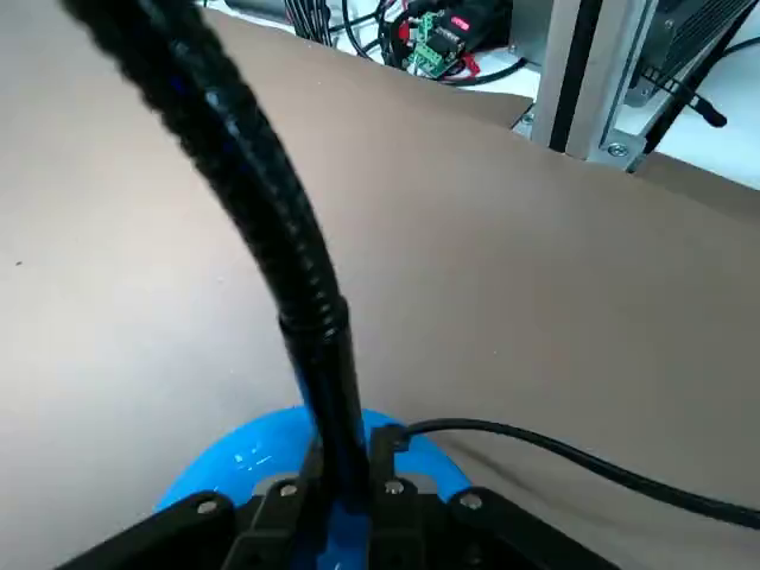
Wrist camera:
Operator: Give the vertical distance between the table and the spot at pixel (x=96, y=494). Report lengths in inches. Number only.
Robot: 0.0
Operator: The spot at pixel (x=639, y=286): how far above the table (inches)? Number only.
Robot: 0.0
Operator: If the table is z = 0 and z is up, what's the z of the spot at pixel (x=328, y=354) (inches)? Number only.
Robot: 5.2
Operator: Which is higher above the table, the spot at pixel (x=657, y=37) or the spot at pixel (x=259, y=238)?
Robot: spot at pixel (x=259, y=238)
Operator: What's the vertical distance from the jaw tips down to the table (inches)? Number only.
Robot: 1.4
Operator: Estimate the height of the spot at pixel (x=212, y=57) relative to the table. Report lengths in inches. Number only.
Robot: 6.8
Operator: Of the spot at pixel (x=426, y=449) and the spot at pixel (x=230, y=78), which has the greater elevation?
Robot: spot at pixel (x=230, y=78)
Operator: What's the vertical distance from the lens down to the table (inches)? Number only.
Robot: 7.5
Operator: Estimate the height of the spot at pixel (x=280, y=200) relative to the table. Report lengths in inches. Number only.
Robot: 6.2
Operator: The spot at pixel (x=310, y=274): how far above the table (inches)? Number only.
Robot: 5.8
